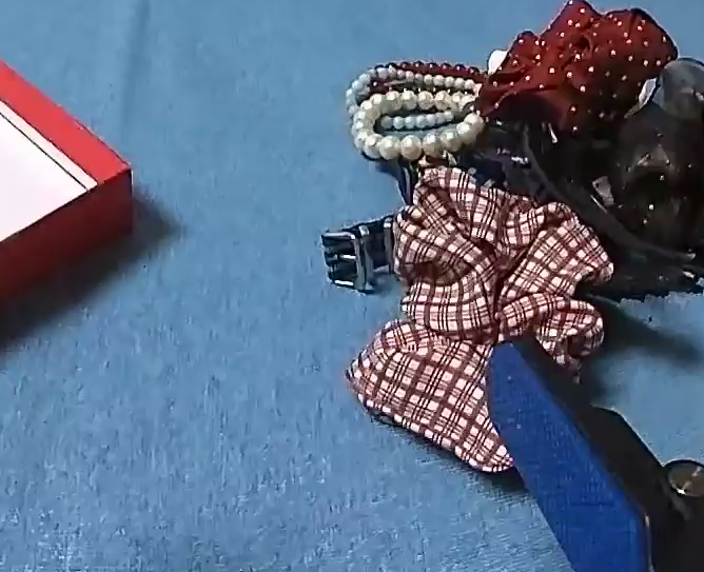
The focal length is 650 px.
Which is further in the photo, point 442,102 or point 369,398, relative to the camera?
point 442,102

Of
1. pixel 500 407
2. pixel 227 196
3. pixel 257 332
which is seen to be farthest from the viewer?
pixel 227 196

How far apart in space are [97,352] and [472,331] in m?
0.110

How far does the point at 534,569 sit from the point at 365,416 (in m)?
0.066

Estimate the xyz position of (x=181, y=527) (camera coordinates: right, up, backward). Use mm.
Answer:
(-41, -64, -157)

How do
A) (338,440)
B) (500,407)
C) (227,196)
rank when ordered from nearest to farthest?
1. (500,407)
2. (338,440)
3. (227,196)

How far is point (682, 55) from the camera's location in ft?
1.119

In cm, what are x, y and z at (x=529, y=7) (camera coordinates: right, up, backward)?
(11.4, 16.1, -36.0)

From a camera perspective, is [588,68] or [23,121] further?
[23,121]

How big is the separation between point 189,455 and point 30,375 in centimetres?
5.5

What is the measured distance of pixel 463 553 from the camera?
0.159 metres

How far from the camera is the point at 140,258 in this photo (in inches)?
8.39

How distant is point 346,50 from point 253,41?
0.048 metres

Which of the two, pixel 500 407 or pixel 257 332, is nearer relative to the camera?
pixel 500 407

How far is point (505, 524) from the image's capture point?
16.5 cm

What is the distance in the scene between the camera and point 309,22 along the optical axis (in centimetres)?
32.9

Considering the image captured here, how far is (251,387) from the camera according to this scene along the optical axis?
187 mm

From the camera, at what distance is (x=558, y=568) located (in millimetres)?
157

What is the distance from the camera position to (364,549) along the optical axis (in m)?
0.159

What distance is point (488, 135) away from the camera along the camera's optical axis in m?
0.237

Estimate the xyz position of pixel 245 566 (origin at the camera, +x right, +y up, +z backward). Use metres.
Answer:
(-0.023, -0.072, -0.152)

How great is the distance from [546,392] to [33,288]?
17.0 cm

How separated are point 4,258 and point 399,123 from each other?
16.4 cm
